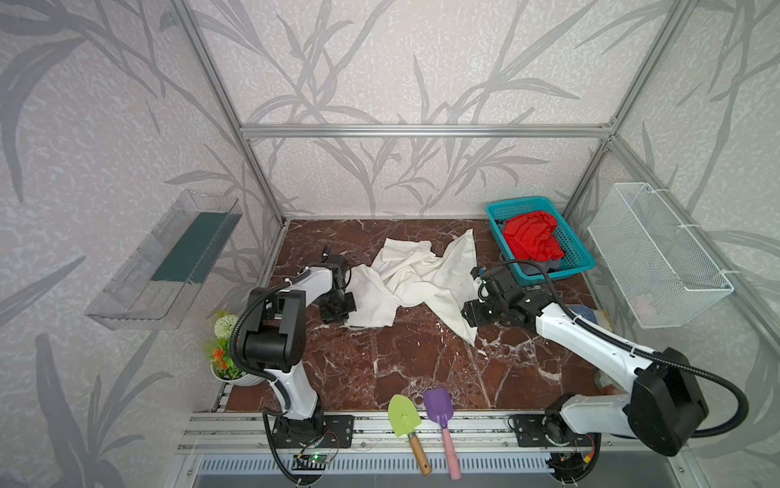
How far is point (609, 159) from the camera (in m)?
1.026
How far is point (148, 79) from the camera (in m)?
0.660
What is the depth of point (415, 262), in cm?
105.2
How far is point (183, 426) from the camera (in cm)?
75.1
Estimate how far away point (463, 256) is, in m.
1.113
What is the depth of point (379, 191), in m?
1.187
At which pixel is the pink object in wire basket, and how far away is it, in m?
(642, 307), 0.751 m
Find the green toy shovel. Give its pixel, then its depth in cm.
(404, 420), 76.3 cm
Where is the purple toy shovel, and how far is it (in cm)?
(438, 402), 79.0 cm
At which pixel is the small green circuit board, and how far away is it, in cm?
(311, 462), 72.1 cm
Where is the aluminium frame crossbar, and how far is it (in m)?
(582, 131), 0.974 m
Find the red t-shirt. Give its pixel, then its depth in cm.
(529, 238), 103.1 cm
